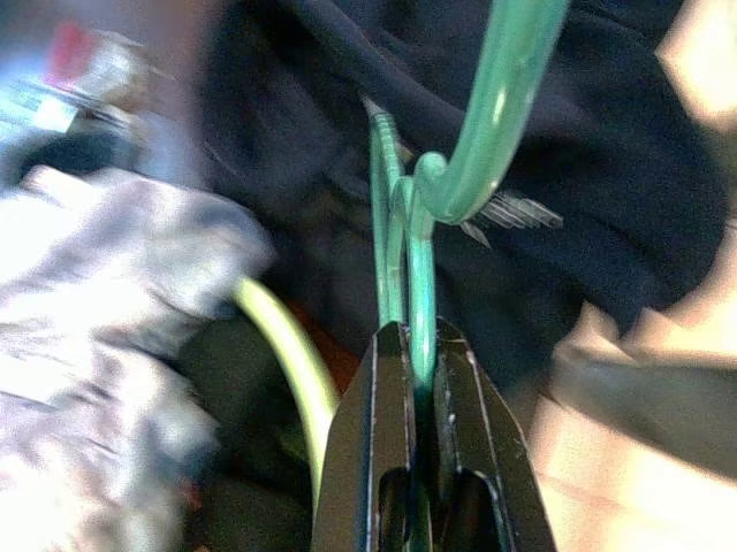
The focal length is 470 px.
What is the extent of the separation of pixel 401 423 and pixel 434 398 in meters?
0.01

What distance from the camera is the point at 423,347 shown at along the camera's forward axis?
0.09 meters

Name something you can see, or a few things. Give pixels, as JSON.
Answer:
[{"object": "thin teal-green wire hanger", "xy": [409, 246]}]

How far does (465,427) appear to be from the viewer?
7.0 cm

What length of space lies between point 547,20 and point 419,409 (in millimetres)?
62

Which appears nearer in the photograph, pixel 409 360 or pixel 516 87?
pixel 516 87

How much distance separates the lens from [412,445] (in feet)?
0.22

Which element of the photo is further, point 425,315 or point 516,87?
point 425,315

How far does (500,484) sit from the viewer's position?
0.207ft

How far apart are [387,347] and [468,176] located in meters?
0.04

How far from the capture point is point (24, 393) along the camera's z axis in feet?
0.64

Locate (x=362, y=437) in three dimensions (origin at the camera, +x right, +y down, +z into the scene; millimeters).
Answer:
(-2, 25, 70)

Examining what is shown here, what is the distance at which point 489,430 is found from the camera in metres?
0.07

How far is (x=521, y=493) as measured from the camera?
6.2 cm

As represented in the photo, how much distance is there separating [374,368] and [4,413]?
0.19m

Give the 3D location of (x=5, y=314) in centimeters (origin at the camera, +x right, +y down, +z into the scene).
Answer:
(-16.3, 1.8, 20.7)

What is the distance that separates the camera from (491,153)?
0.201ft
